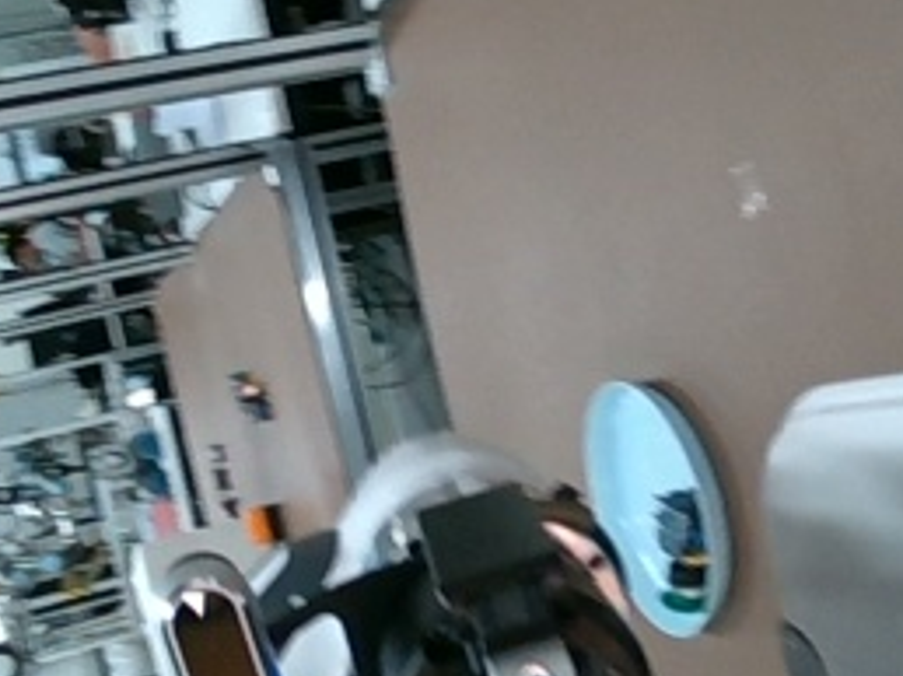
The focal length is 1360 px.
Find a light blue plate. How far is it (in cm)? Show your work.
Pixel: (652, 485)
Edges: (609, 383), (710, 618)
Apparent size = sqrt((710 - 609)^2 + (618 - 383)^2) = 256 px
Physical size: about 18.5 cm
Distance from the camera = focal length * physical size / apparent size = 1360 * 18.5 / 256 = 98.3 cm
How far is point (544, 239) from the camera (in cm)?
108.7
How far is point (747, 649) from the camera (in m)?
0.885
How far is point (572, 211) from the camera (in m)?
1.019
